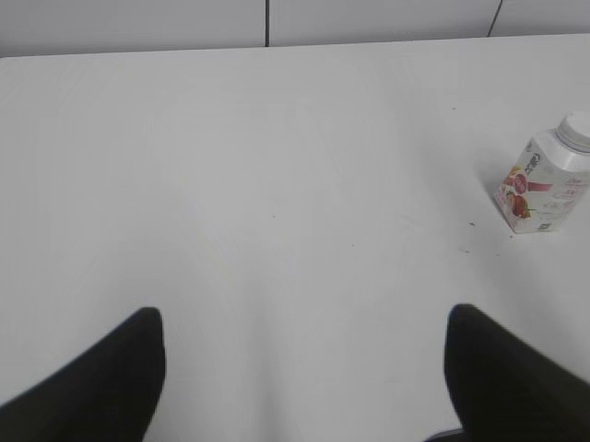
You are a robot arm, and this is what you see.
| point (416,30) distance from lens | 72 cm |
| distance from camera to point (564,170) | 37 cm |
| sensor-to-point (304,229) distance | 43 cm |
| point (187,366) camera depth | 34 cm |
| point (187,366)–point (5,103) distance | 42 cm |
| farther one between point (5,103) and point (241,322) | point (5,103) |
